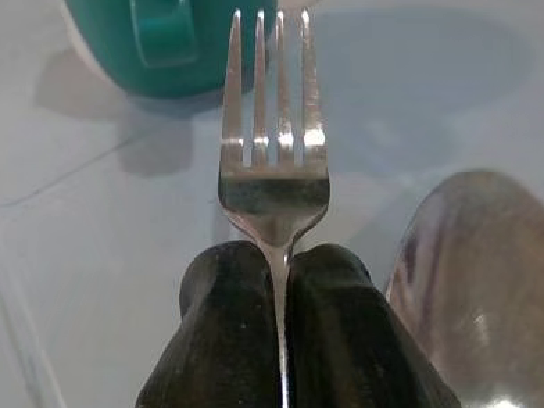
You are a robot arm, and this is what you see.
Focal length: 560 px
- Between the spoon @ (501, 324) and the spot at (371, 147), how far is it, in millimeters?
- 76 millimeters.
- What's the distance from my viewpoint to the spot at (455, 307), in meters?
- 0.104 meters.
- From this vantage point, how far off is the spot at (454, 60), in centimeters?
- 19.9 centimeters.
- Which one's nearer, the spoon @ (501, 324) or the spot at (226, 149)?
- The spoon @ (501, 324).
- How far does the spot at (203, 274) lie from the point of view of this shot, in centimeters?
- 8.9 centimeters.
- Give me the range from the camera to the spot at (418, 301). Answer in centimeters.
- 10.9 centimeters.
